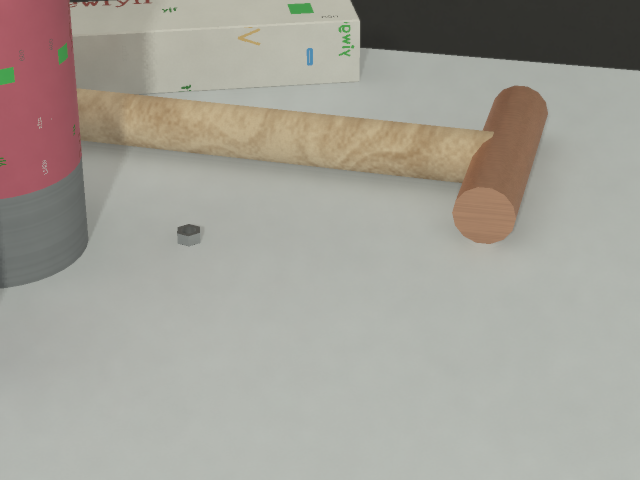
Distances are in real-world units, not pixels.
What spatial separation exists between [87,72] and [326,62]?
0.122m

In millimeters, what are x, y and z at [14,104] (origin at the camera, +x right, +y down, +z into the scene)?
(-116, -52, 599)

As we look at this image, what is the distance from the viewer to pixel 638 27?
1121 millimetres

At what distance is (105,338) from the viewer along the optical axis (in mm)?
600

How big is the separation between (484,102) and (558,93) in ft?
0.133

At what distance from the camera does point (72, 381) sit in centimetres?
57.5

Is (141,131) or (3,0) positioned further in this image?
(141,131)

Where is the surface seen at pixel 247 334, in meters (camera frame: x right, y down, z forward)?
(-0.028, 0.036, 0.603)

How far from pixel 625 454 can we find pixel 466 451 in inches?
2.13

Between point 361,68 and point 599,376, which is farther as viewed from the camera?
point 361,68

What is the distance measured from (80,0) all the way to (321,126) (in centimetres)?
54.3

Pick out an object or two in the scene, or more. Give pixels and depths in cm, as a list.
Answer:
- nut (188, 235): 66.1 cm

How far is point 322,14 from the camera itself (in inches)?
31.77

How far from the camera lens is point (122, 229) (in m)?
0.677

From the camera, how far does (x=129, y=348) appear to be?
594 millimetres

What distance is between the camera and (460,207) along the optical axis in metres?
0.660

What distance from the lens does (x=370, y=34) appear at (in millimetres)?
1168
